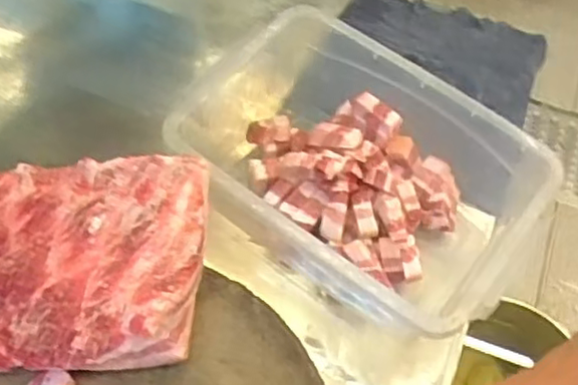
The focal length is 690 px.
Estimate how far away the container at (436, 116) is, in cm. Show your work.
Endpoints: (197, 78), (510, 273)
Real size ≈ 35.3 cm
Size in pixels = √((510 - 197)² + (273 - 78)²) = 369 px
Depth = focal length · real size / size in pixels = 690 · 35.3 / 369 = 66.0 cm
